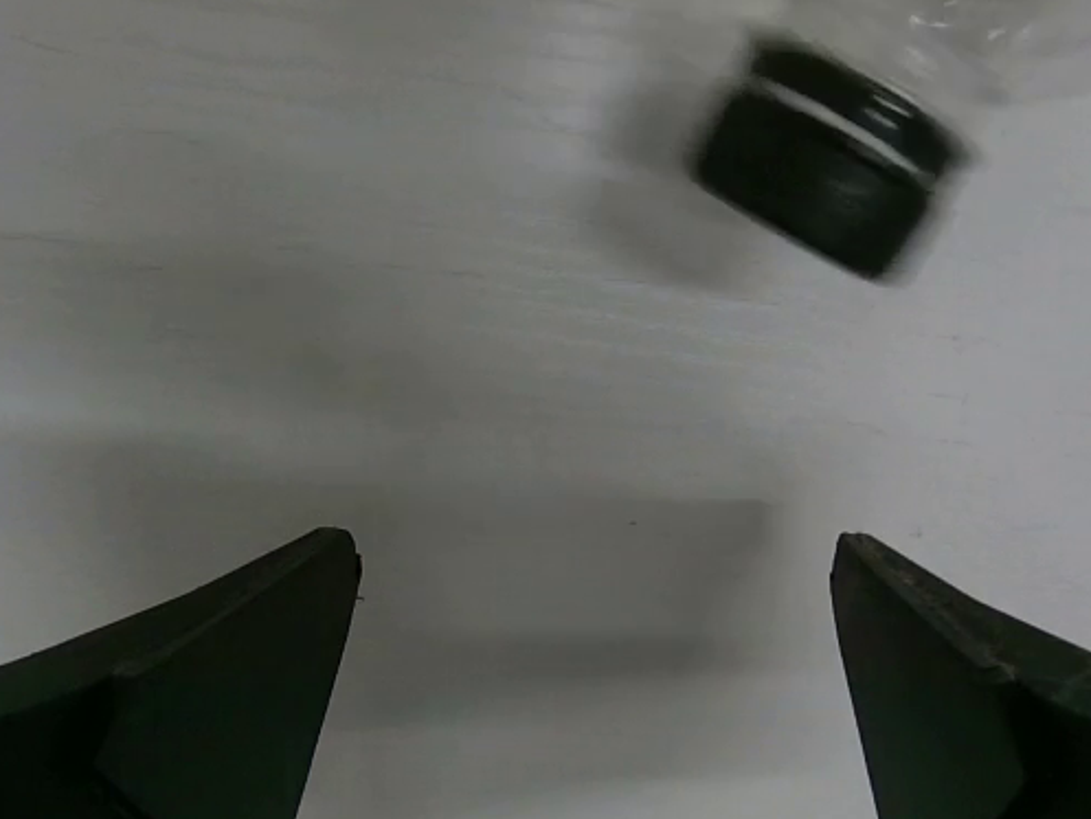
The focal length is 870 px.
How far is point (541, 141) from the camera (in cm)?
13.7
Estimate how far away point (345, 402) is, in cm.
14.8
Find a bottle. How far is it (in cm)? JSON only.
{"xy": [927, 23], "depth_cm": 14.0}
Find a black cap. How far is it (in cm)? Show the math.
Pixel: (819, 150)
Endpoints: (727, 99), (928, 212)
Size in pixels = √((928 − 727)² + (212 − 99)²) = 231 px
Real size ≈ 3.4 cm
Distance = focal length × real size ÷ size in pixels = 870 × 3.4 ÷ 231 = 12.8 cm
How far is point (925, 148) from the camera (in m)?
0.124
